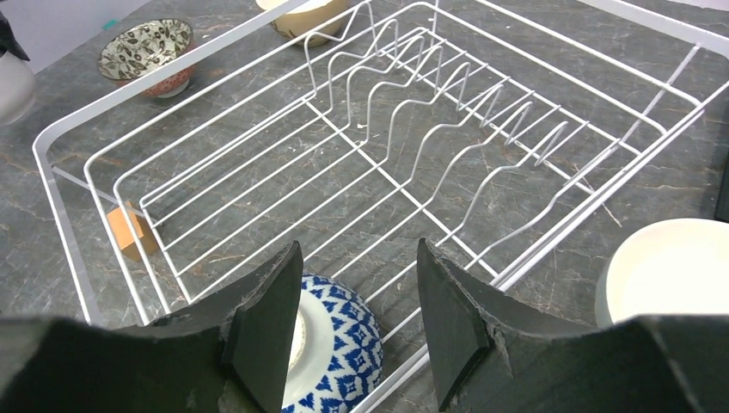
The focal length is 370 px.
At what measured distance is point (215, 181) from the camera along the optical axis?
38.6cm

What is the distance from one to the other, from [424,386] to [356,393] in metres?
0.066

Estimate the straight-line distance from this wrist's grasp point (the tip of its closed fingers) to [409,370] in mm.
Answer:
135

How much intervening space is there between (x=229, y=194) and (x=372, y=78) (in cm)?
21.2

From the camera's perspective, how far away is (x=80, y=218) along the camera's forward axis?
0.384 meters

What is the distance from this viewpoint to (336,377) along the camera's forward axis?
20.8 centimetres

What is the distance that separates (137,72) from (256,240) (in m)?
0.313

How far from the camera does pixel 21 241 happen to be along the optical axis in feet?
1.240

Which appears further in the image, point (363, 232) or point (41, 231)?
point (41, 231)

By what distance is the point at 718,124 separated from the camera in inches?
13.31

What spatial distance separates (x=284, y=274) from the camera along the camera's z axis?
113mm

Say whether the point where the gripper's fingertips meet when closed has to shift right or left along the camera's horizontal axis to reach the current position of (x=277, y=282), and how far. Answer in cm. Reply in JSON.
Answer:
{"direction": "left", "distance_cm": 2.3}

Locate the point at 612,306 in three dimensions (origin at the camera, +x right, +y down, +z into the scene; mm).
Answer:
(140, 56, 207)

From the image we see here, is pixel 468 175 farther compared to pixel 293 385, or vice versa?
pixel 468 175

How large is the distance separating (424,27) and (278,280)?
0.463 m

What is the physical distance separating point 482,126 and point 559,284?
0.559ft

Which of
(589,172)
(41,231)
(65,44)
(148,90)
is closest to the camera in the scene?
(589,172)

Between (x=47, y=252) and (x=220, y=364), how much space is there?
1.366ft

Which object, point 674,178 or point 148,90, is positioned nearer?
point 674,178

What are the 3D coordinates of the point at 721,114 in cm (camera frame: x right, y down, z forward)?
(33.4, -8.6, 34.4)

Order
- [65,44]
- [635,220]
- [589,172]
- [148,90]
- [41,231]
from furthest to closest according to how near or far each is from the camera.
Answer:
1. [65,44]
2. [148,90]
3. [41,231]
4. [589,172]
5. [635,220]

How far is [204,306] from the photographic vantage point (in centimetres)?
8.4

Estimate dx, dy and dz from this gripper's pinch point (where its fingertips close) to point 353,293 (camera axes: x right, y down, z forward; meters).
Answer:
(-0.005, 0.043, 0.107)

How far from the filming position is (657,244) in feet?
0.752

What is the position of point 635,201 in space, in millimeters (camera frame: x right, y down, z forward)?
(229, -5, 309)

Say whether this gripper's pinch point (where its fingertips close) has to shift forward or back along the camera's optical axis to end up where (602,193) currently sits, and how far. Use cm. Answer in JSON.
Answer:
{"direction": "forward", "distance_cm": 5.7}

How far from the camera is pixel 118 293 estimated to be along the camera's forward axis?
0.330 meters
